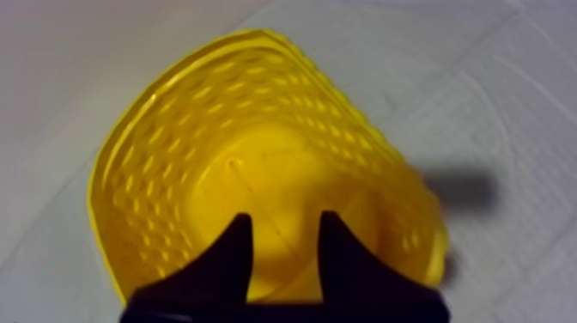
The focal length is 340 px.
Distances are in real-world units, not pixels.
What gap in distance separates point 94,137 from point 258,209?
23.4 centimetres

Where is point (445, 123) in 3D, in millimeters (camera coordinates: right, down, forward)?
(127, -34, 269)

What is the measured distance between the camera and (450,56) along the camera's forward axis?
287 mm

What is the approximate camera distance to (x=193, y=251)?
0.267 meters

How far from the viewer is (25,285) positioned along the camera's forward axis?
1.141 ft

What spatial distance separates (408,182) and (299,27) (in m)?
0.249

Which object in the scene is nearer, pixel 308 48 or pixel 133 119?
pixel 133 119

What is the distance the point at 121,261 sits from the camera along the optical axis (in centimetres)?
19.0

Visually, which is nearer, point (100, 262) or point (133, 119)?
point (133, 119)

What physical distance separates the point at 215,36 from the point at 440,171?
277 millimetres

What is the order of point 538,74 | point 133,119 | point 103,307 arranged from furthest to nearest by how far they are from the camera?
point 103,307
point 538,74
point 133,119

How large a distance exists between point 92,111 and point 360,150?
299 millimetres

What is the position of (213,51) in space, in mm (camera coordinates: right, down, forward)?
(-61, -80, 227)

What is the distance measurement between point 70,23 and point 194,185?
0.653 ft

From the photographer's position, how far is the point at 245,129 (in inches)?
11.88

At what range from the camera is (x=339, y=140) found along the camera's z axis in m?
0.236

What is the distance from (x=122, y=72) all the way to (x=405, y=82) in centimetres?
29.0

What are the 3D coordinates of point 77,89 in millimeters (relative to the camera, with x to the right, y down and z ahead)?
(-234, -77, 292)

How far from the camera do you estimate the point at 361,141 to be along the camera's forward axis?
197mm

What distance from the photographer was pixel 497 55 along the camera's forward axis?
0.898 ft

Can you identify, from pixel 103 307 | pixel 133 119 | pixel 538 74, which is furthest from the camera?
pixel 103 307

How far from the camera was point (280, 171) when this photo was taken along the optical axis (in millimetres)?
292
